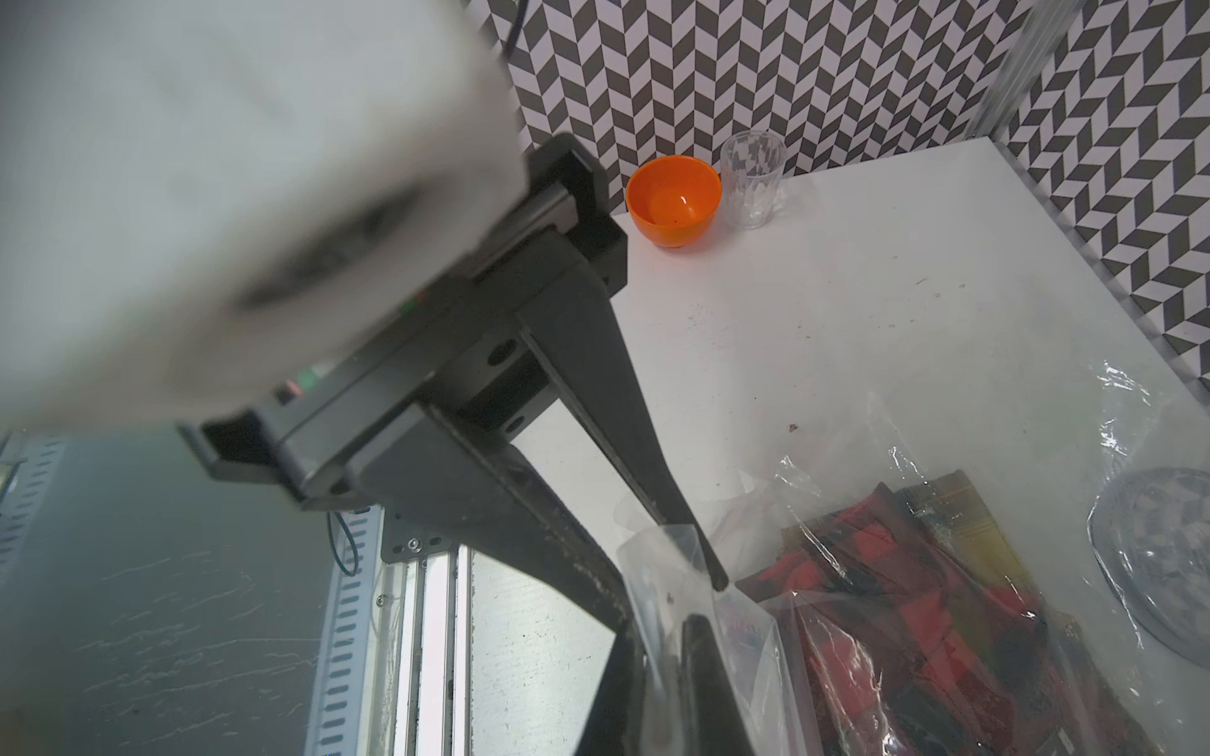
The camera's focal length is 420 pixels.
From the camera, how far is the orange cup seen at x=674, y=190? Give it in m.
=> 0.555 m
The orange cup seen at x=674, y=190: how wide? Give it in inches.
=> 4.5 in
